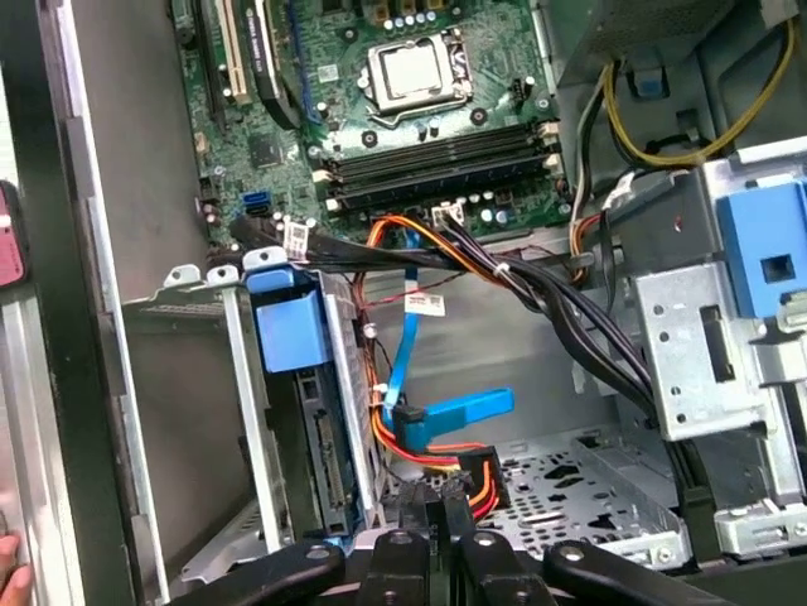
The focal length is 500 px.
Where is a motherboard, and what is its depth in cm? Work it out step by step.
Location: (343, 114)
Endpoints: (192, 123), (556, 113)
Span in pixels = √((556 - 192)² + (123 - 113)²) = 364 px
Physical span ≈ 24.8 cm
Depth = focal length × physical span / span in pixels = 500 × 24.8 / 364 = 34.1 cm
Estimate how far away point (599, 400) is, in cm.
34.0
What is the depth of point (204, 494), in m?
0.26
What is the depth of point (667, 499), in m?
0.22
